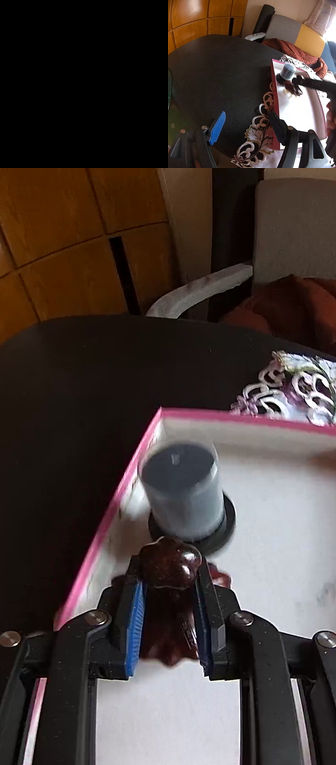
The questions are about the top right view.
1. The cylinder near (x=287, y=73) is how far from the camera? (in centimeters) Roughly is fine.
23cm
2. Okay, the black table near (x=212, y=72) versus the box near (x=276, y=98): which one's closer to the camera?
the box
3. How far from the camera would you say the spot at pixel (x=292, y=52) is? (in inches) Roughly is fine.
24in
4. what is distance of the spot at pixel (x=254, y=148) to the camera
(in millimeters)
120mm
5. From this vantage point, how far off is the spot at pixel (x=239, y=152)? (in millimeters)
111mm
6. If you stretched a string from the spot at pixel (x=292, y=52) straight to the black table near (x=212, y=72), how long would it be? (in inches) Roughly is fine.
26in
